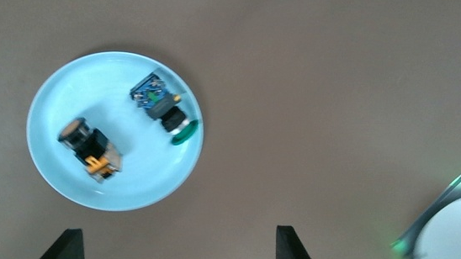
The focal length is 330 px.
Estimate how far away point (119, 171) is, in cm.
35.3
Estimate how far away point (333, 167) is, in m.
0.45
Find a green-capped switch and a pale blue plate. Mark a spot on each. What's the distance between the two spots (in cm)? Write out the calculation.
Green-capped switch: at (162, 108), depth ≈ 34.2 cm
Pale blue plate: at (113, 129), depth ≈ 36.8 cm
Gap in the image plane ≈ 6.3 cm
Depth gap = 36.8 - 34.2 = 2.6 cm
Distance = √(gap in the image plane² + depth gap²) = √(6.3² + 2.6²) = 6.8 cm
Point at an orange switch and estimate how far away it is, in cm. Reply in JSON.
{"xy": [89, 149], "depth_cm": 33.3}
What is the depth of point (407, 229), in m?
0.51
